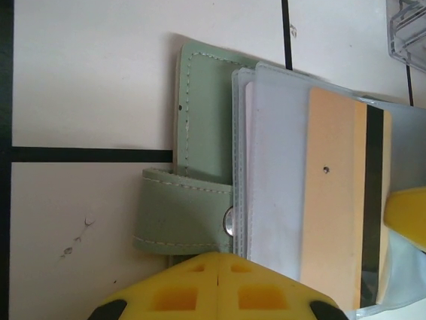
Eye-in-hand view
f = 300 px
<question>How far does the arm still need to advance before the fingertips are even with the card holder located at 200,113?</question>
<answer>2.5 centimetres.</answer>
